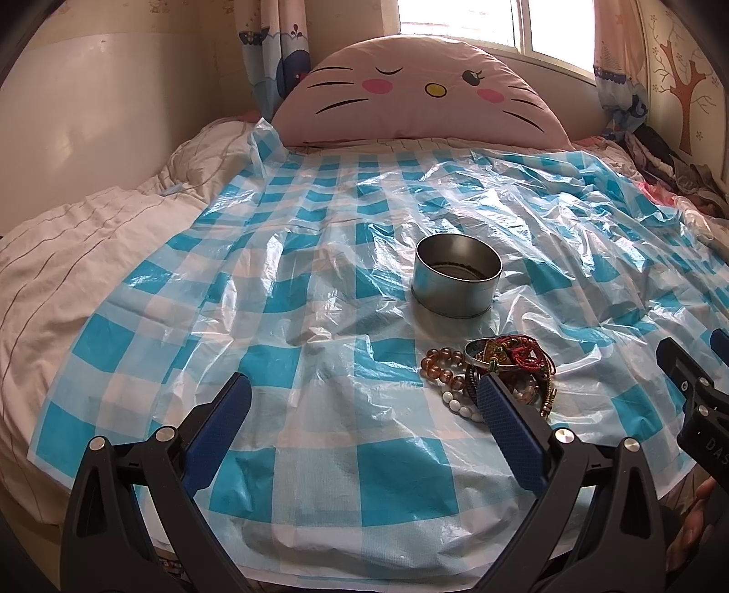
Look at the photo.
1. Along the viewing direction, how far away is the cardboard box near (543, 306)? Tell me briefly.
I can't answer that: there isn't a cardboard box in the photo.
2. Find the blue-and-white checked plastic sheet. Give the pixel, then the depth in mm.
(274, 319), 299 mm
